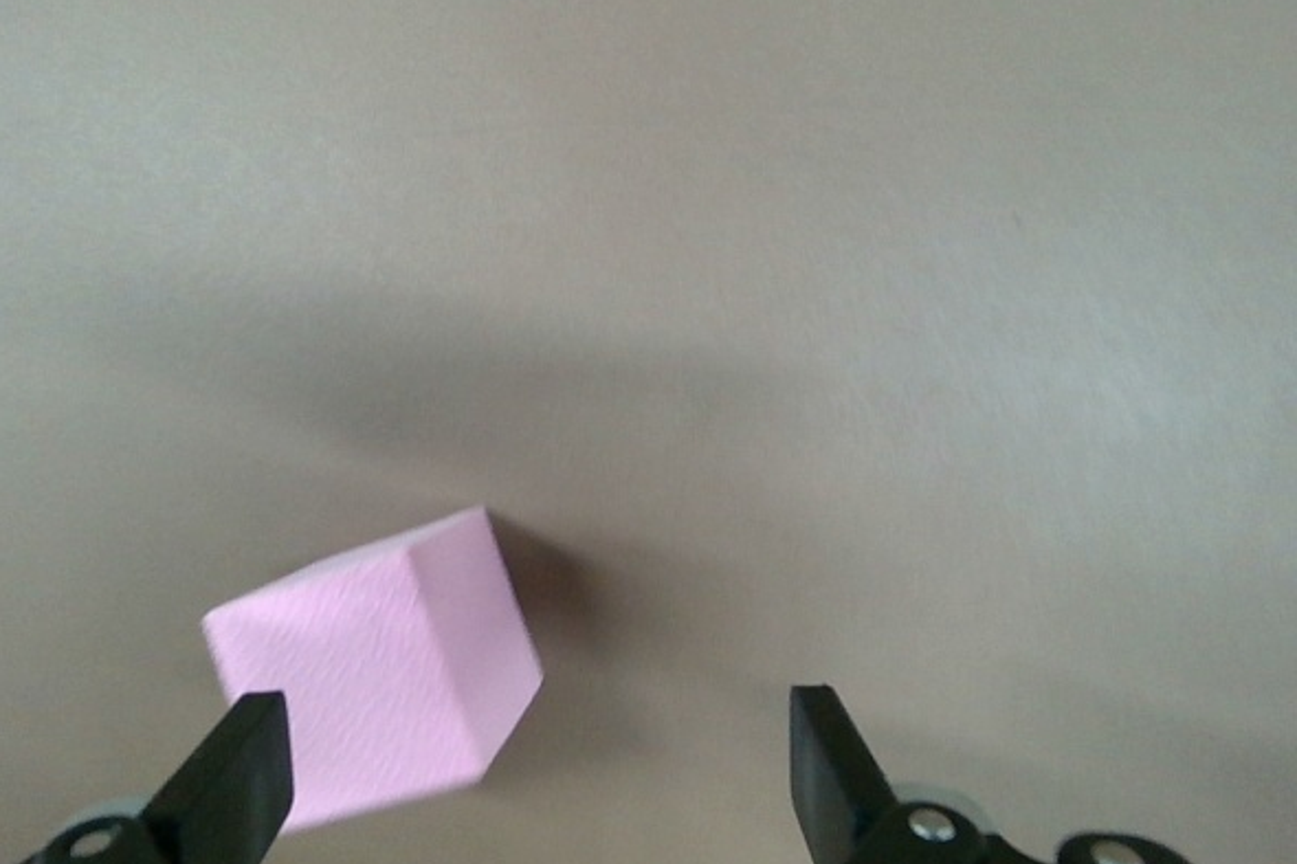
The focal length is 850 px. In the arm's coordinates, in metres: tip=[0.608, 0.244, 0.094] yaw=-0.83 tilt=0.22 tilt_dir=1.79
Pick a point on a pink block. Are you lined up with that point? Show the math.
Pink block: pixel (396, 649)
Where the gripper would land: (623, 580)
Offset right in the image ≈ -0.047 m
Offset up in the image ≈ -0.004 m
Image right, in the arm's axes = (cos(yaw), sin(yaw)) = (cos(-0.83), sin(-0.83)) = (0.675, -0.738)
Image up, in the arm's axes = (-sin(yaw), cos(yaw)) = (0.738, 0.675)
Move = offset right · image right + offset up · image up = -0.047 · (0.675, -0.738) + (-0.004) · (0.738, 0.675) = (-0.035, 0.032) m
New position = tip + move = (0.608, 0.244) + (-0.035, 0.032) = (0.573, 0.276) m
Length of the move = √((-0.035)² + 0.032²) = 0.047 m
Lined up (within 0.02 m)? 0.047 ≥ 0.02, so no
